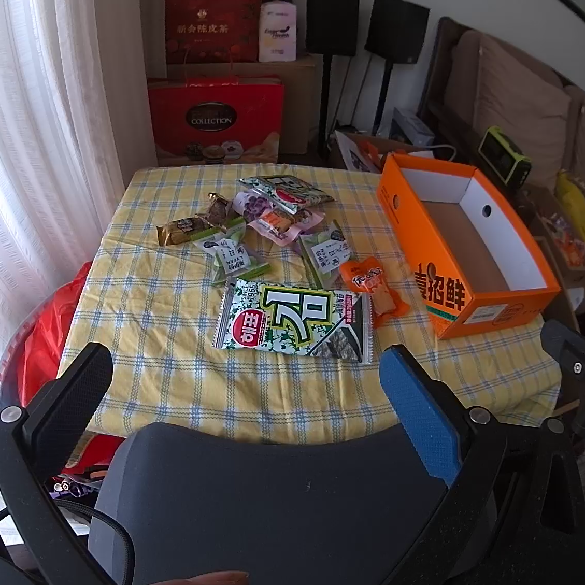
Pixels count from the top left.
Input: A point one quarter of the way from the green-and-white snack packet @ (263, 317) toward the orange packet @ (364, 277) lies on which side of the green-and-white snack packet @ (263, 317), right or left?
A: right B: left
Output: A: right
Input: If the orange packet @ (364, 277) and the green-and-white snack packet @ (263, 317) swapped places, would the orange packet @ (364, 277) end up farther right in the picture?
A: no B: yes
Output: A: no
